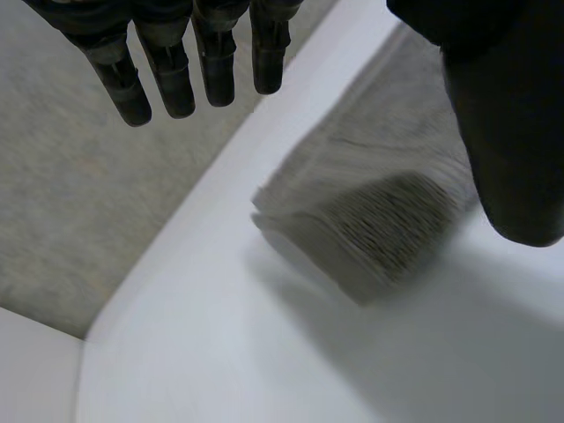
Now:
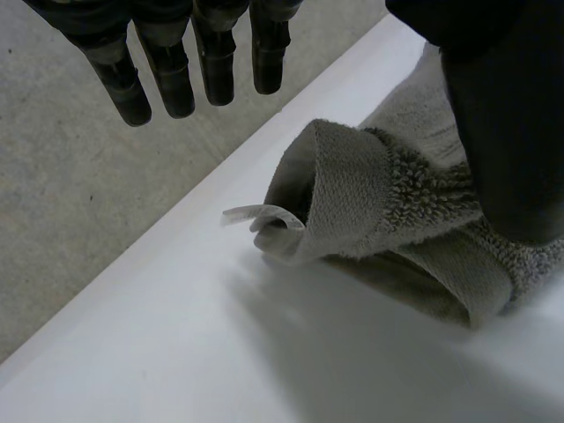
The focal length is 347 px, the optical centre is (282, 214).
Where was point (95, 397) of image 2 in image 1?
[239, 273]
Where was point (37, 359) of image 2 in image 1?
[154, 277]
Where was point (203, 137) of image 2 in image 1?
[249, 64]
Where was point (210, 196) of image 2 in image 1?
[272, 115]
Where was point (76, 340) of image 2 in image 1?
[188, 252]
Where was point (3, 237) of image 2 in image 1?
[92, 184]
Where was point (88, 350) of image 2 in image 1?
[207, 252]
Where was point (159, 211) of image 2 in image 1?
[220, 143]
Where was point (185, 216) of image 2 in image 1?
[252, 138]
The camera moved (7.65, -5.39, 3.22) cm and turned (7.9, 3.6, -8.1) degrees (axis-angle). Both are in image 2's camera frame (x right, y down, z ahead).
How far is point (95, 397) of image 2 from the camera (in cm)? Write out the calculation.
In image 1: (239, 273)
Lens distortion: small
Without the rotation = (239, 273) rotated by (-7.9, -3.6, 8.1) degrees = (203, 316)
Disparity in x = 203 - 95 = 108 px
Pixels from centre = 203 - 282 = -79 px
Depth = (focal length * move right - pixels from centre * move ahead) / disparity = (347 * 7.65 - (-79) * 3.22) / 108 = (2654.55 - (-254.38)) / 108 = 2908.93 / 108 = 26.9 cm
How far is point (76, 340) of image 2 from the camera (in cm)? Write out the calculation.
In image 1: (188, 252)
Lens distortion: small
Without the rotation = (188, 252) rotated by (-7.9, -3.6, 8.1) degrees = (154, 287)
Disparity in x = 154 - 76 = 78 px
Pixels from centre = 154 - 282 = -128 px
Depth = (focal length * move right - pixels from centre * move ahead) / disparity = (347 * 7.65 - (-128) * 3.22) / 78 = (2654.55 - (-412.16)) / 78 = 3066.71 / 78 = 39.3 cm
